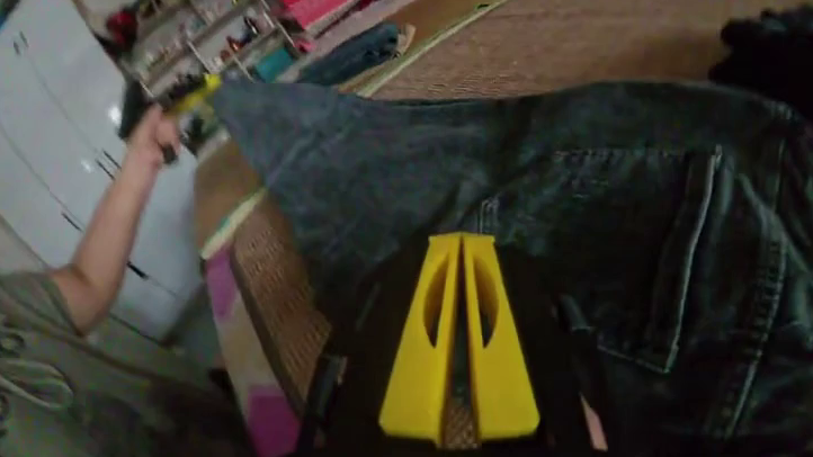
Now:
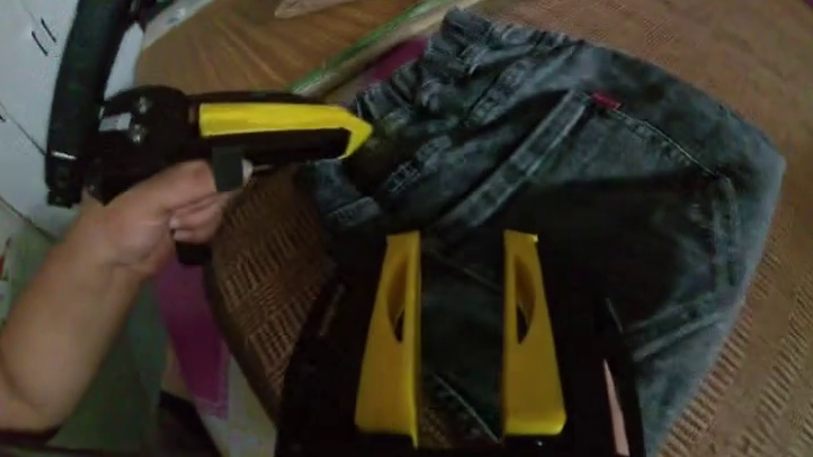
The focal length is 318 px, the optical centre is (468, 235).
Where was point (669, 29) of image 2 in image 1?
[511, 39]
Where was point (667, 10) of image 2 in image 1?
[520, 24]
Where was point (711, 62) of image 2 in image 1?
[538, 46]
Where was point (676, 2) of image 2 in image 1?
[534, 13]
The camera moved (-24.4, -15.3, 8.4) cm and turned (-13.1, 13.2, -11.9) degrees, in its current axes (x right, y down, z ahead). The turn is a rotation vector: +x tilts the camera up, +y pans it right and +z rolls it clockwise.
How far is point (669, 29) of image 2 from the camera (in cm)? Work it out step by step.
Same point in image 1: (511, 39)
Lens distortion: too large to triangulate
Depth by eye: about 35.5 cm
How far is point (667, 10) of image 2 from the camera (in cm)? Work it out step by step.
Same point in image 1: (520, 24)
Lens distortion: too large to triangulate
Depth by eye: about 38.5 cm
